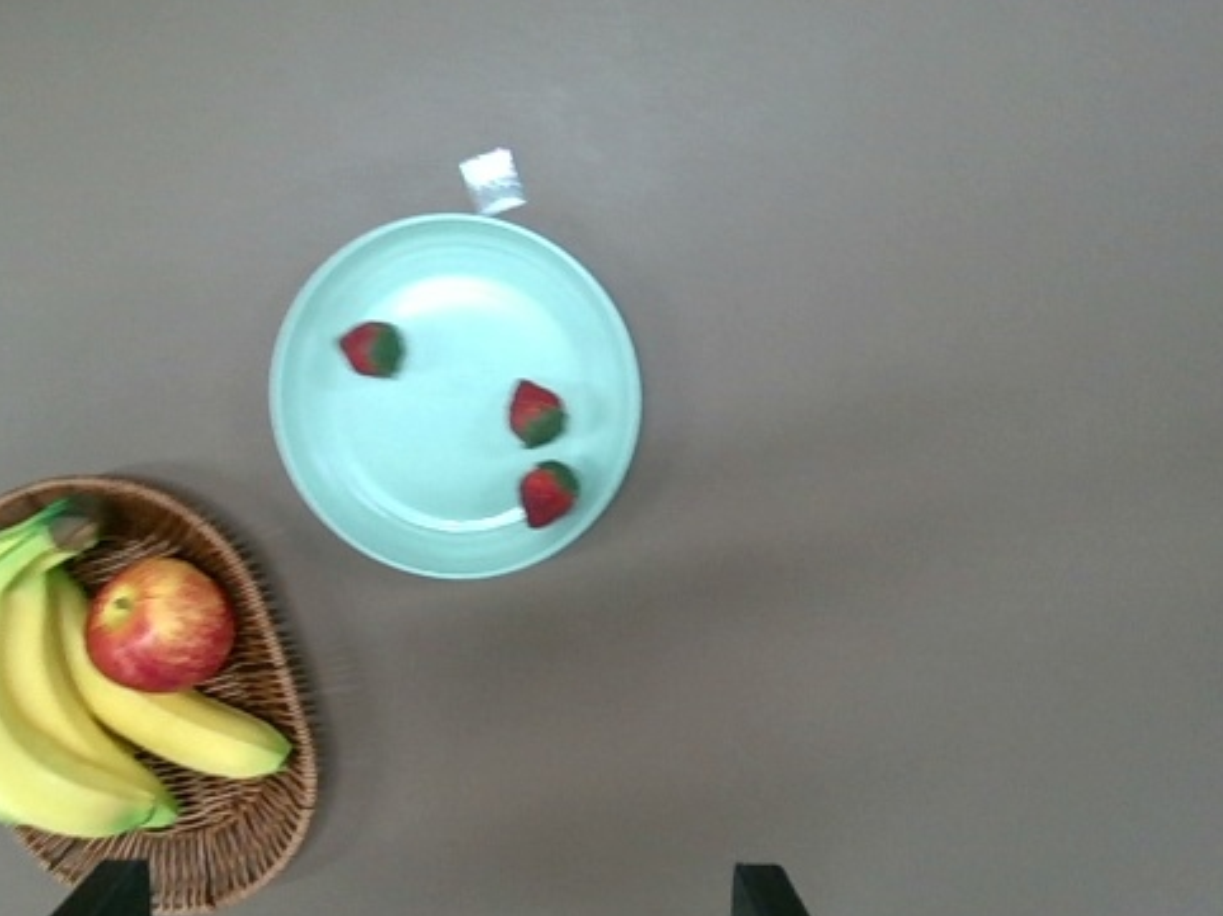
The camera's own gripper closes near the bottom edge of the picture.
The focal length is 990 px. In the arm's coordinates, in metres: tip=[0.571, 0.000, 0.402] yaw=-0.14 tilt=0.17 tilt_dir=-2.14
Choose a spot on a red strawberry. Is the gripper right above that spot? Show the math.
Red strawberry: at (546, 485)
Where the gripper would land: (541, 448)
Gap right in the picture ~ 0.004 m
Gap up in the picture ~ -0.016 m
Picture right, in the arm's axes = (cos(yaw), sin(yaw)) = (cos(-0.14), sin(-0.14)) = (0.990, -0.140)
Picture up, in the arm's axes = (-sin(yaw), cos(yaw)) = (0.140, 0.990)
Move = gap right * picture right + gap up * picture up = 0.004 * (0.990, -0.140) + (-0.016) * (0.140, 0.990) = (0.002, -0.016) m
Goal = tip + move = (0.571, 0.000) + (0.002, -0.016) = (0.573, -0.016) m
Distance to move = sqrt(0.002**2 + (-0.016)**2) = 0.016 m
Lined up (within 0.02 m)? 0.016 < 0.02, so yes
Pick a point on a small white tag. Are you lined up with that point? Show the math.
Small white tag: at (490, 171)
Where the gripper would land: (541, 448)
Gap right in the picture ~ -0.026 m
Gap up in the picture ~ 0.148 m
Picture right, in the arm's axes = (cos(yaw), sin(yaw)) = (cos(-0.14), sin(-0.14)) = (0.990, -0.140)
Picture up, in the arm's axes = (-sin(yaw), cos(yaw)) = (0.140, 0.990)
Move = gap right * picture right + gap up * picture up = -0.026 * (0.990, -0.140) + 0.148 * (0.140, 0.990) = (-0.005, 0.150) m
Goal = tip + move = (0.571, 0.000) + (-0.005, 0.150) = (0.566, 0.150) m
Distance to move = sqrt((-0.005)**2 + 0.150**2) = 0.150 m
Lined up (within 0.02 m)? 0.150 >= 0.02, so no
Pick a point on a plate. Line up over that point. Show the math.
Plate: at (407, 463)
Where the gripper would land: (541, 448)
Gap right in the picture ~ -0.077 m
Gap up in the picture ~ -0.009 m
Picture right, in the arm's axes = (cos(yaw), sin(yaw)) = (cos(-0.14), sin(-0.14)) = (0.990, -0.140)
Picture up, in the arm's axes = (-sin(yaw), cos(yaw)) = (0.140, 0.990)
Move = gap right * picture right + gap up * picture up = -0.077 * (0.990, -0.140) + (-0.009) * (0.140, 0.990) = (-0.077, 0.002) m
Goal = tip + move = (0.571, 0.000) + (-0.077, 0.002) = (0.494, 0.002) m
Distance to move = sqrt((-0.077)**2 + 0.002**2) = 0.077 m
Already lined up (within 0.02 m)? 0.077 >= 0.02, so no
